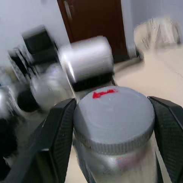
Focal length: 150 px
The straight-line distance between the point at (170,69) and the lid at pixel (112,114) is 0.485 m.
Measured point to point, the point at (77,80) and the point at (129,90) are 0.041 m apart.
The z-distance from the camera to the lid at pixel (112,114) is 0.085 m.
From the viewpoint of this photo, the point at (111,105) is 0.091 m away.
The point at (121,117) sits 0.083 m from the camera.
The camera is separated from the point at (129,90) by 0.101 m.
